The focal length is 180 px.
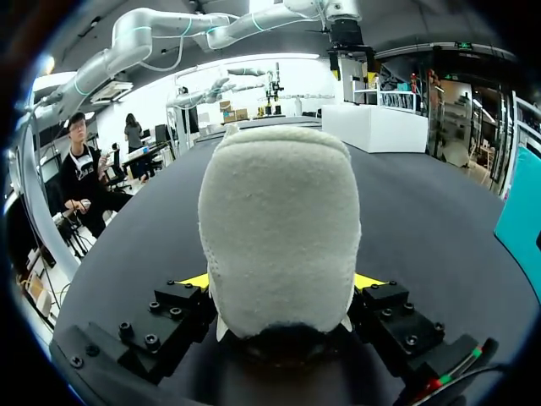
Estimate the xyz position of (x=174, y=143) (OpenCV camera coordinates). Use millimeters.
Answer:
(-1311, -789, 1768)

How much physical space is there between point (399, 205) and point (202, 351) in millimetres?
289

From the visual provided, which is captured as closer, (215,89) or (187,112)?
(215,89)

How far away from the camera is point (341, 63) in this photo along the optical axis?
3492 mm

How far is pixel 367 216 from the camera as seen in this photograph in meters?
0.210

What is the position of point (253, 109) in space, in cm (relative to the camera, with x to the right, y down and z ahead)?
(-71.8, -242.7, 384.7)

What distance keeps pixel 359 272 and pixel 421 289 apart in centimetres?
6.5

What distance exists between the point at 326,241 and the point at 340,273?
0.015 metres

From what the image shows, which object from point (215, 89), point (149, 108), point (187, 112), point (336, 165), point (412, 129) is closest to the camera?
point (336, 165)

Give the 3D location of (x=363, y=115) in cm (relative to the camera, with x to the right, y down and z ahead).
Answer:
(24.1, -27.4, 43.3)

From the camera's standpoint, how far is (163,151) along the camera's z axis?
1.902 m

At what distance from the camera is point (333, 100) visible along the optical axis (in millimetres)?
3606

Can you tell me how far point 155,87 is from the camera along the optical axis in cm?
312.1

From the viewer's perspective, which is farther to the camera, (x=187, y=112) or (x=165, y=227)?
(x=187, y=112)

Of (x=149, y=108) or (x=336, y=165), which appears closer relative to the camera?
(x=336, y=165)

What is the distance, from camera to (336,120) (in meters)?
0.603

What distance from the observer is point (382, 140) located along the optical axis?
1.470 ft

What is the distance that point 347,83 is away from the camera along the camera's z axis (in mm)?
3804

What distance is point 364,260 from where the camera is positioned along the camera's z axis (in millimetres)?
151

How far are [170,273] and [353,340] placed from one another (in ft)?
0.584

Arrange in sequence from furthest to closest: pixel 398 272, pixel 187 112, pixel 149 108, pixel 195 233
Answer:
pixel 149 108
pixel 187 112
pixel 195 233
pixel 398 272

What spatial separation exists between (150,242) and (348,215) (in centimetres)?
25.0

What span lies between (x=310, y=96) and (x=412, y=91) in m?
2.252
